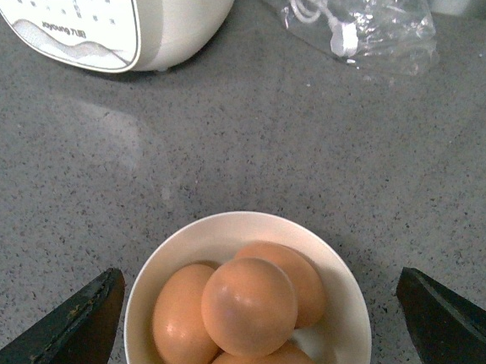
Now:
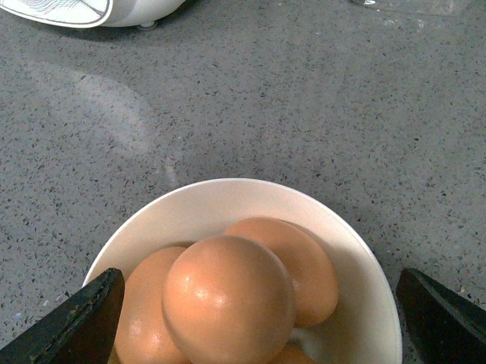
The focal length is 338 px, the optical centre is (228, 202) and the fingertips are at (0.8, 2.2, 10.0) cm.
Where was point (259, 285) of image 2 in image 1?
[274, 293]
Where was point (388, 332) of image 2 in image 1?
[362, 333]
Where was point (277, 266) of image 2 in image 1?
[286, 280]
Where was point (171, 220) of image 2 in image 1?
[193, 244]
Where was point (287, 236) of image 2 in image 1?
[288, 259]
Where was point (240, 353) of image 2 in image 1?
[260, 340]
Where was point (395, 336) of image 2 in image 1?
[367, 337]
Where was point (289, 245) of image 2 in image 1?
[290, 265]
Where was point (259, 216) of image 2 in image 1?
[264, 242]
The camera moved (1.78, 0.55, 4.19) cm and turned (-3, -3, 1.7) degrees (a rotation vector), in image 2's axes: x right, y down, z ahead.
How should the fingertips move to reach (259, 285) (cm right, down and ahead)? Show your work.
Match in image 1: (274, 293)
Lens distortion: small
With the camera's turn undone = (274, 293) rotated by (3, 3, -1.7) degrees = (294, 273)
Shift in x = 294 − 259 = 35 px
Pixels from centre = 294 − 228 = 66 px
Depth = (focal length × move right − pixels from centre × move ahead) / shift = (338 × 1.78 − 66 × 4.19) / 35 = (601.64 − 276.54) / 35 = 325.1 / 35 = 9.3 cm
Right of the camera = (x − centre x) × depth / focal length = (259 − 228) × 9.3 / 338 = 0.9 cm
Down from the camera = (y − centre y) × depth / focal length = (285 − 202) × 9.3 / 338 = 2.3 cm
From the fingertips = (right, down, depth) − fingertips = (0.9, 2.3, 9.3) − (0.8, 2.2, 10.0) = (0.1, 0.1, -0.7) cm
Would the fingertips close on that exact spot? yes
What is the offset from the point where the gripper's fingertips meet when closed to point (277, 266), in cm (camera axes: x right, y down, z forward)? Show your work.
Match in image 1: (286, 280)
Lens distortion: small
With the camera's turn undone = (286, 280) rotated by (3, 3, -1.7) degrees = (306, 260)
Shift in x = 306 − 277 = 29 px
Pixels from centre = 306 − 228 = 78 px
Depth = (focal length × move right − pixels from centre × move ahead) / shift = (338 × 1.78 − 78 × 4.19) / 29 = (601.64 − 326.82) / 29 = 274.82 / 29 = 9.5 cm
Right of the camera = (x − centre x) × depth / focal length = (277 − 228) × 9.5 / 338 = 1.4 cm
Down from the camera = (y − centre y) × depth / focal length = (266 − 202) × 9.5 / 338 = 1.8 cm
From the fingertips = (right, down, depth) − fingertips = (1.4, 1.8, 9.5) − (0.8, 2.2, 10.0) = (0.6, -0.4, -0.5) cm
Would the fingertips close on that exact spot? yes
